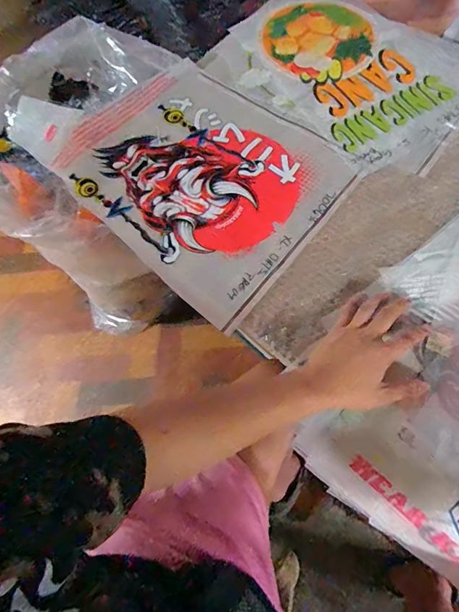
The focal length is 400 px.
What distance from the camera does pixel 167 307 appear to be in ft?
3.99

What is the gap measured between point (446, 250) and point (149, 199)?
0.44 meters

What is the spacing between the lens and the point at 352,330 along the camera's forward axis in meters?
0.49

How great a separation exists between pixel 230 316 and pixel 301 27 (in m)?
0.60

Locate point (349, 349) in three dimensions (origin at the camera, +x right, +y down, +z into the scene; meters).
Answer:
(0.141, 0.047, 0.470)

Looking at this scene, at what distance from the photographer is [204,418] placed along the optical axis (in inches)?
16.67

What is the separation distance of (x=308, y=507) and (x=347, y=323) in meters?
0.67

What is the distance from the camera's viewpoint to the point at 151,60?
786 mm

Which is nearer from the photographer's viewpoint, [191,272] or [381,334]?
[381,334]

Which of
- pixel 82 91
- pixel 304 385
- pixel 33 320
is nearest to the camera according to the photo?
pixel 304 385

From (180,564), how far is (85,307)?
93.1 centimetres

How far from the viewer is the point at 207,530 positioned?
0.56 metres

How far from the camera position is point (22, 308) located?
140.2cm

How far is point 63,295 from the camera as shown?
4.525ft

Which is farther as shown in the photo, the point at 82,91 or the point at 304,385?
the point at 82,91

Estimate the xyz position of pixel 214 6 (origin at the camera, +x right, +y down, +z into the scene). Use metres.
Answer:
(-0.067, -1.298, 1.607)

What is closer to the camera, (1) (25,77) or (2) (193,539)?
(2) (193,539)

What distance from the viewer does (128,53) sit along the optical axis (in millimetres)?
777

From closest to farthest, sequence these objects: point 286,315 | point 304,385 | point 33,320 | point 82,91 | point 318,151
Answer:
point 304,385 < point 286,315 < point 318,151 < point 82,91 < point 33,320

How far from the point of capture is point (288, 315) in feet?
1.73

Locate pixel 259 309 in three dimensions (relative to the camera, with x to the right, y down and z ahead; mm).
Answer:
(42, 1, 537)

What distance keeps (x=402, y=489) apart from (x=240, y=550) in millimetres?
222

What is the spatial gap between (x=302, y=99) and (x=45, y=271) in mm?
1116
